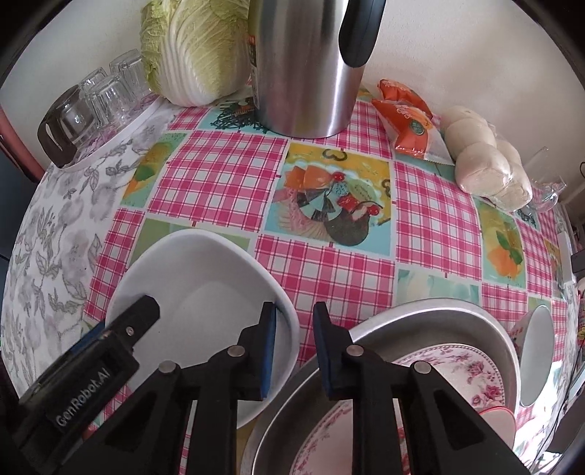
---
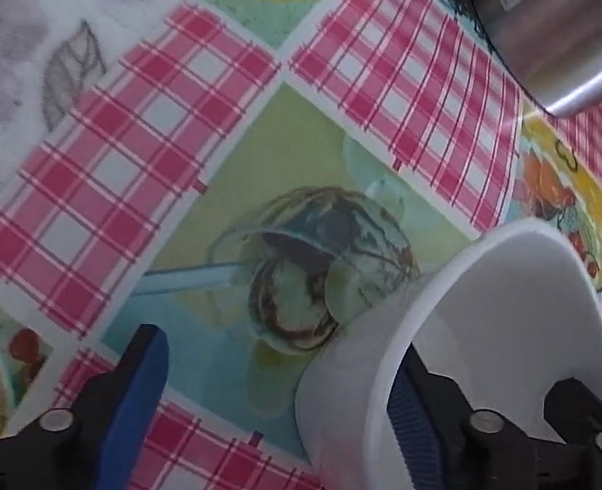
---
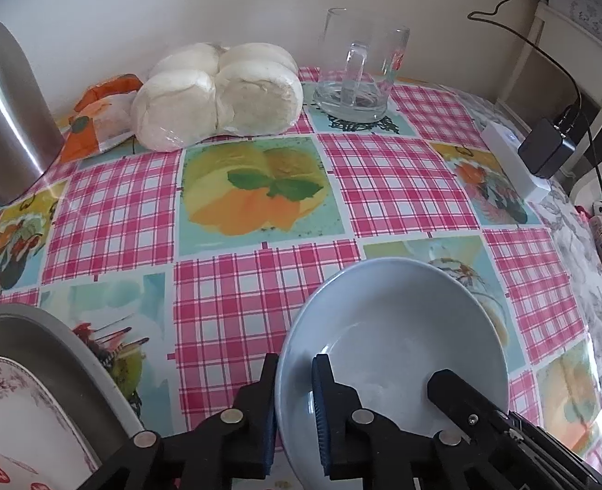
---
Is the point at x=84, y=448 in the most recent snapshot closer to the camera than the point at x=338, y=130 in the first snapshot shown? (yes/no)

yes

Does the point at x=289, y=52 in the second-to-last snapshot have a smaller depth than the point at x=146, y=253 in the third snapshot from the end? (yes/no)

no

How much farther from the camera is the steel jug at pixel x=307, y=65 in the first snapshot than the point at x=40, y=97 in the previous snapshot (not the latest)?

3.1 cm

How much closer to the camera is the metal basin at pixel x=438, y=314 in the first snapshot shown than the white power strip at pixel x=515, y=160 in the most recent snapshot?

14.4 cm

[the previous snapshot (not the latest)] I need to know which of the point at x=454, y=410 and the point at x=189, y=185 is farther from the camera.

the point at x=189, y=185

